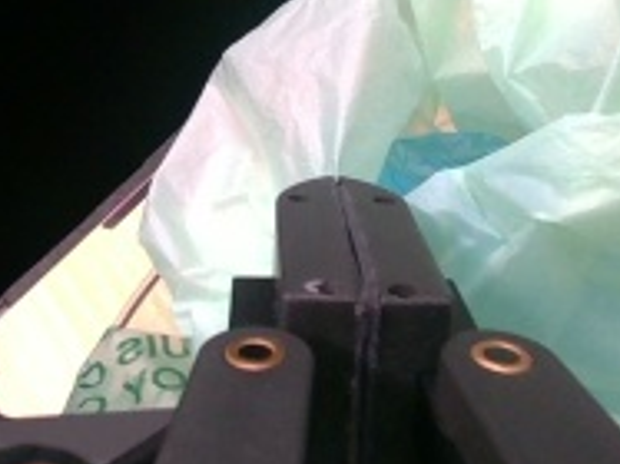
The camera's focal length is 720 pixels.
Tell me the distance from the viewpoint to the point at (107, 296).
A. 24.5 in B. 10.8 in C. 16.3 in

C

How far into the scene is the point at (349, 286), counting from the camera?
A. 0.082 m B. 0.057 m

A

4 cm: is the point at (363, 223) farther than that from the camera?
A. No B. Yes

B

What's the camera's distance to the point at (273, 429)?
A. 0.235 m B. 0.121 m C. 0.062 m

C

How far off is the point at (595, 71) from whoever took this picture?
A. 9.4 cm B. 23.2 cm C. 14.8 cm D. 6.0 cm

C

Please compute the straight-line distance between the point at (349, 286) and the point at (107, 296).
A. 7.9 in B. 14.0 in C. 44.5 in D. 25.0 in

B

